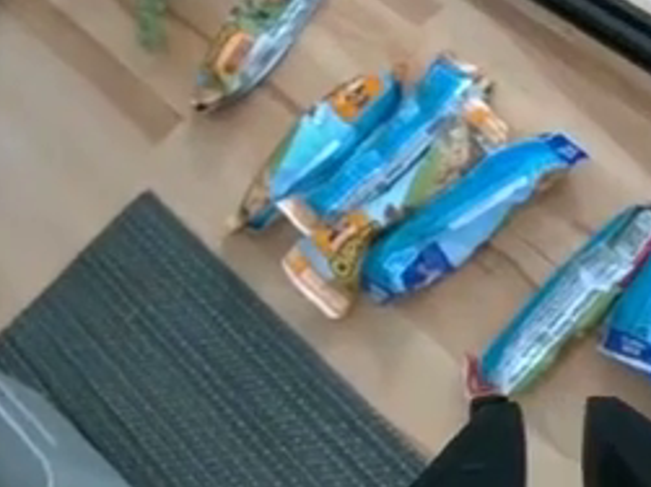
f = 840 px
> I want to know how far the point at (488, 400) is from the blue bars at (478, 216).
4 inches.
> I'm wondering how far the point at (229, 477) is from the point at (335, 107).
8 inches.
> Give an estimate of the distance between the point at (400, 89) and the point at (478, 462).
16 inches.
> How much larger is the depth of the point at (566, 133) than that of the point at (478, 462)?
14 inches.
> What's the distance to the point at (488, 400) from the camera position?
15 inches.
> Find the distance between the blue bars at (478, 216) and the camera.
16 inches.
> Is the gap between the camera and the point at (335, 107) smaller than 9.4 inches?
No.
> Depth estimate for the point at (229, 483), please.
17 inches.
